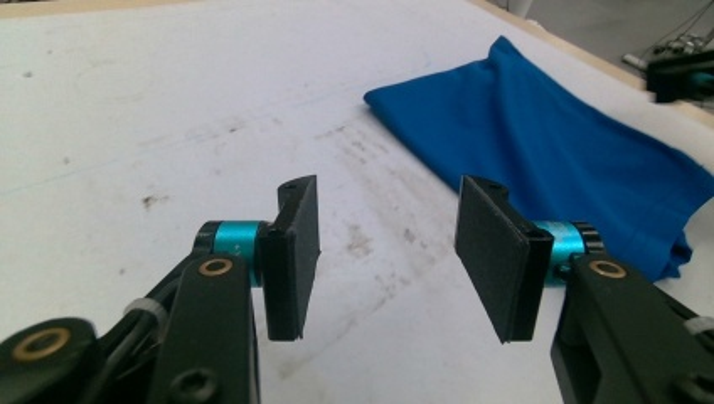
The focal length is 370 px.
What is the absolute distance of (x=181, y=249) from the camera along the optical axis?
183 mm

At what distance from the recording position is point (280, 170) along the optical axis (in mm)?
231

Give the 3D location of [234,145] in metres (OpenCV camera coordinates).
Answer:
(-0.081, -0.037, 0.241)

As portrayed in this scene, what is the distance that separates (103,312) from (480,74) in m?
0.32

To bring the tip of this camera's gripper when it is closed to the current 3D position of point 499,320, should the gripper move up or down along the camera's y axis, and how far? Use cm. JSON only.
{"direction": "down", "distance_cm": 2.6}

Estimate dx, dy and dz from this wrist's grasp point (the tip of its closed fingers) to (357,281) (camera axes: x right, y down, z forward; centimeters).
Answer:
(-1.0, 3.9, 7.5)

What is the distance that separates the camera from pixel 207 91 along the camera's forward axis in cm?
27.5

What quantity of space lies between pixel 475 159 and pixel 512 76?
113 millimetres

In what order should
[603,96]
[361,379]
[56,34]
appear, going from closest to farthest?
[361,379] < [56,34] < [603,96]

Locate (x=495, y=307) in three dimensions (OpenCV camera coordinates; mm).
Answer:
(33, 25, 87)

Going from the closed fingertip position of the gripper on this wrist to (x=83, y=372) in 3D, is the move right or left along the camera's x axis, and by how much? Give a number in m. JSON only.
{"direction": "left", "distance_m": 0.049}

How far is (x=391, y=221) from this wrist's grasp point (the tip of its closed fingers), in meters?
0.11

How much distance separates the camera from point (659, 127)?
367 mm

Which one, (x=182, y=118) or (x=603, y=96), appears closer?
(x=182, y=118)

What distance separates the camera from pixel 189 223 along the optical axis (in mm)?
194

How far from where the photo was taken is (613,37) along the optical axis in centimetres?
244.5

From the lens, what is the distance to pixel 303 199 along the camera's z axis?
9.5 centimetres

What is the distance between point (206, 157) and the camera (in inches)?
9.01

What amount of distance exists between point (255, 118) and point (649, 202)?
0.958 ft

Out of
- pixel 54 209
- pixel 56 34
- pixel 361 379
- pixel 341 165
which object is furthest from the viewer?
pixel 56 34

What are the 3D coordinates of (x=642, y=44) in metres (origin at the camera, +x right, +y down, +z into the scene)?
(1.923, -1.063, 2.445)

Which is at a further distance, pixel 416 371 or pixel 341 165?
pixel 341 165

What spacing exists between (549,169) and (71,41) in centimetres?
38.9

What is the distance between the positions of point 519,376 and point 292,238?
0.15m

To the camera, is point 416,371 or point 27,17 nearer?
point 416,371

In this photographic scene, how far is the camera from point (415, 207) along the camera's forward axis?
0.23 meters
